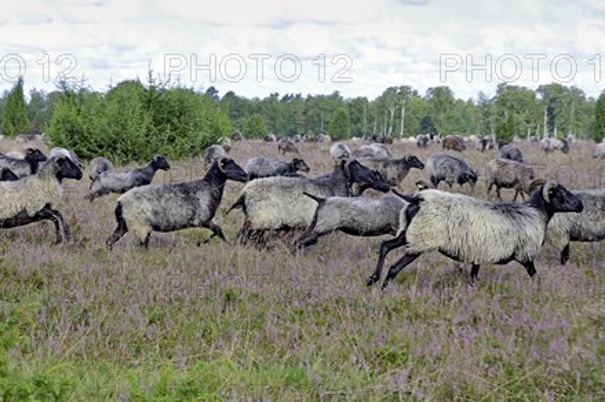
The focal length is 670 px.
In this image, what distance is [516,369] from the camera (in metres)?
5.59

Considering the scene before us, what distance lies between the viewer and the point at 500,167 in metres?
19.8

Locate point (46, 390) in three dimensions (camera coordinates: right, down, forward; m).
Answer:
(-1.30, 0.96, 3.38)

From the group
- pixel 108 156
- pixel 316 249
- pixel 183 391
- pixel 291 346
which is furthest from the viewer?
pixel 108 156

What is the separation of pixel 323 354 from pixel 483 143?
42.1 metres

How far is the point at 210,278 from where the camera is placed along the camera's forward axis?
8528mm

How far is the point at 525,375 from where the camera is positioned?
5.45 meters

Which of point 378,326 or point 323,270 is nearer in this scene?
point 378,326

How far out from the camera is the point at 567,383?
5.25 meters

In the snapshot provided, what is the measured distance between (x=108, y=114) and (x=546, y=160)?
20806 mm

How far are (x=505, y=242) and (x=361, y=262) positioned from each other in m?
2.20

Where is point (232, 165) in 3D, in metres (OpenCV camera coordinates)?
(-1.30, -0.65, 12.45)

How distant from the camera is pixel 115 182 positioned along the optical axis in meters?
17.3

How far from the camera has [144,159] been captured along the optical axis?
25089 millimetres

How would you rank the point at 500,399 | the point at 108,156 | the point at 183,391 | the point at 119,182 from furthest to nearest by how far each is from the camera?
the point at 108,156
the point at 119,182
the point at 500,399
the point at 183,391

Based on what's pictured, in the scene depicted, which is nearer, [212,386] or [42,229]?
[212,386]

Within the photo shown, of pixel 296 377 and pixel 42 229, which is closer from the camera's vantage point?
pixel 296 377

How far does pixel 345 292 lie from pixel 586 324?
8.74 feet

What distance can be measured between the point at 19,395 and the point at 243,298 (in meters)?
4.58

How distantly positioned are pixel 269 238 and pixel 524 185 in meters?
9.99

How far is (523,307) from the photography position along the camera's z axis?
7507mm

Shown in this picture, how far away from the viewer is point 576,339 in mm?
6415

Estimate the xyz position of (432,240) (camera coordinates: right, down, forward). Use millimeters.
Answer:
(1689, 513, 8781)
